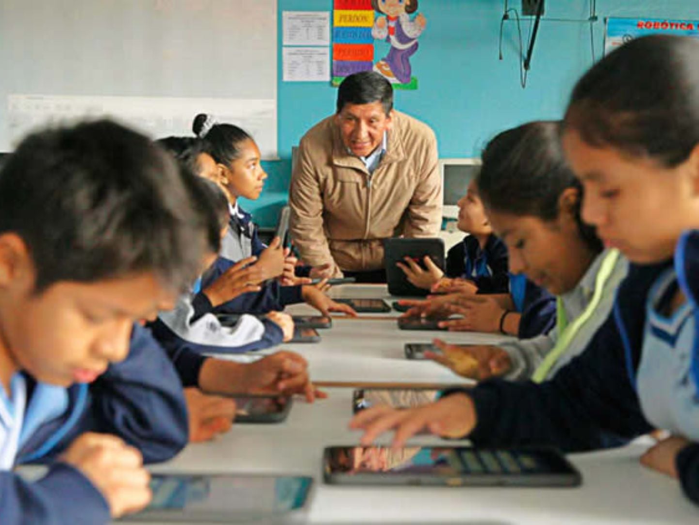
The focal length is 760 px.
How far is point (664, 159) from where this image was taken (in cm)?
68

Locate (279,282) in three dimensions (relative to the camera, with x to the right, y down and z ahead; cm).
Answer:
(-20, 6, 217)

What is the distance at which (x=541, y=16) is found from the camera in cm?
399

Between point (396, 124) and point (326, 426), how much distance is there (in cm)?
225

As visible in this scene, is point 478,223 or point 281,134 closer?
point 478,223

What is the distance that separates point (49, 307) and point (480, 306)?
44.9 inches

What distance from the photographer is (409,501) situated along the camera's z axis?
664mm

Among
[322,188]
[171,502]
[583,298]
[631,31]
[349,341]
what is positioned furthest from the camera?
[631,31]

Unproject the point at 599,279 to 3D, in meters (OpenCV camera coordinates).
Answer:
(0.34, 0.02, 1.02)

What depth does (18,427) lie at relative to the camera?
0.74 metres

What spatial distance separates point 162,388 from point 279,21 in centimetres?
348

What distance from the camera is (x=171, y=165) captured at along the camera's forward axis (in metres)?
0.68

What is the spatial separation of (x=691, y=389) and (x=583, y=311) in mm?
365

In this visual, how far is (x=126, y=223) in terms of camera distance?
63 centimetres

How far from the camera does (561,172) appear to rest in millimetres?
1134

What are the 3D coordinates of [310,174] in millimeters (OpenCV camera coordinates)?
(-148, -338, 2928)

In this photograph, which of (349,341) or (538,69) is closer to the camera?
(349,341)

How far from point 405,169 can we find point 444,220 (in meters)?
1.02

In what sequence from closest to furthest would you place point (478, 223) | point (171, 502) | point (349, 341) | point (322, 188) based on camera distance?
point (171, 502), point (349, 341), point (478, 223), point (322, 188)

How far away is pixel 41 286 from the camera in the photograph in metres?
0.64

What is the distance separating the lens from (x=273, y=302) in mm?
1925

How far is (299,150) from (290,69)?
123cm

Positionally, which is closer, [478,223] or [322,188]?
[478,223]
